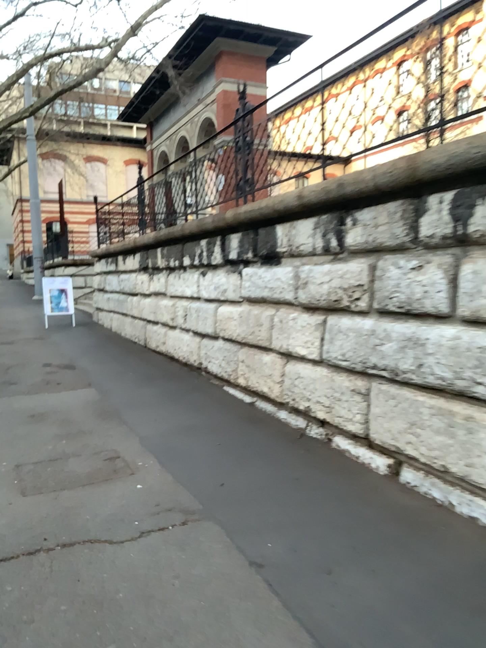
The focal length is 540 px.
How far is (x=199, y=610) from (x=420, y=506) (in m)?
1.52

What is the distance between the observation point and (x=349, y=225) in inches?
166

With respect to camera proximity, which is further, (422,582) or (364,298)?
(364,298)

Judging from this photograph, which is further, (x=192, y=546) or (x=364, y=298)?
(x=364, y=298)

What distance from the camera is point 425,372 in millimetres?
3365

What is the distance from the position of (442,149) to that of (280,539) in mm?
2371

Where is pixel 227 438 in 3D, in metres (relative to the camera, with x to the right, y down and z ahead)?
(-0.12, 1.01, 4.50)

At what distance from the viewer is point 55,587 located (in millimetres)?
2393

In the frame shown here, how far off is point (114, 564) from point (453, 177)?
286cm

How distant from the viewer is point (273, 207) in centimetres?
491

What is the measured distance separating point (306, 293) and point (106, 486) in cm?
228

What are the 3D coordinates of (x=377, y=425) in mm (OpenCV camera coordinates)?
(951, 762, 3803)

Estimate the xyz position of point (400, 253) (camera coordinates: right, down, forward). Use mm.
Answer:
(1080, -436, 3695)

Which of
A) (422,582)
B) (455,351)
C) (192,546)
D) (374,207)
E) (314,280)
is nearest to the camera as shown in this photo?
(422,582)

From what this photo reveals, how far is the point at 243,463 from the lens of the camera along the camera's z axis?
3889mm

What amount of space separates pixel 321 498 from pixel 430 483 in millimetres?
695

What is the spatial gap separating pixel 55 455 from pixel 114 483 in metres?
0.79

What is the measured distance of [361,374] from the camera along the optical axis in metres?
3.97

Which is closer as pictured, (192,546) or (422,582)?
(422,582)

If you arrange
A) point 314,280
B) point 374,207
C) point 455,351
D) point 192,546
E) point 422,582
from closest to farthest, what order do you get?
1. point 422,582
2. point 192,546
3. point 455,351
4. point 374,207
5. point 314,280

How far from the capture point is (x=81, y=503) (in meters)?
3.19

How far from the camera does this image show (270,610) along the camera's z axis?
2.24 metres

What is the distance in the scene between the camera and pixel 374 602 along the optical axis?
2.29m
